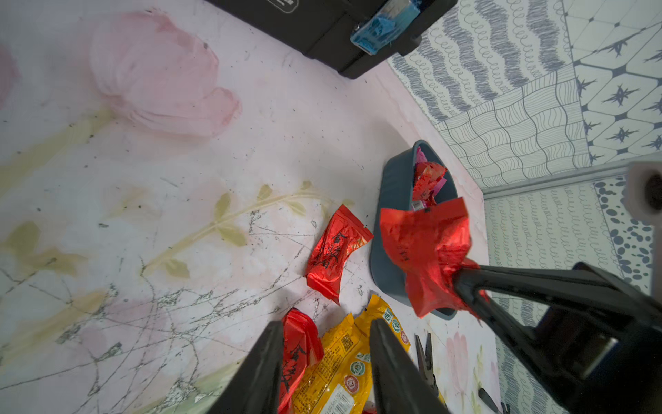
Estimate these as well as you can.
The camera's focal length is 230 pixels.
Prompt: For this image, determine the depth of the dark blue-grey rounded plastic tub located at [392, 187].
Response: About 360 millimeters.

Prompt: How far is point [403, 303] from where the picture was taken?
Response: About 367 millimeters.

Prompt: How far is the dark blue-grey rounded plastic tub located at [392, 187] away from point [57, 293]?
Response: About 352 millimeters.

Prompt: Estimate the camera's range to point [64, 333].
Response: About 138 millimeters.

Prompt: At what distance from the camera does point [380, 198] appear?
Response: About 375 millimeters.

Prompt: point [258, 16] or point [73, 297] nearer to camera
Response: Point [73, 297].

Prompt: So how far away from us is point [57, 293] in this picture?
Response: About 139 millimeters.

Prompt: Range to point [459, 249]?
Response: About 157 millimeters.

